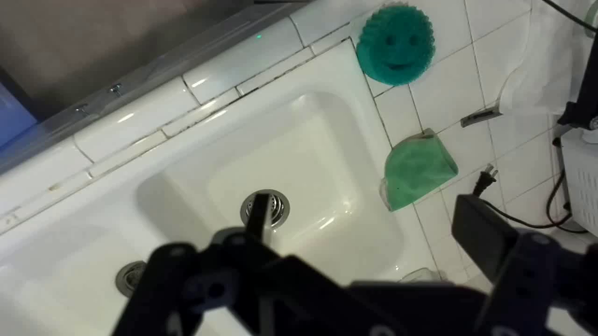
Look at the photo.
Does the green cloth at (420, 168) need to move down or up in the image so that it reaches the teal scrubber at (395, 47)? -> up
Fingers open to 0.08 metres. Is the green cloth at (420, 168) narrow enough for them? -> no
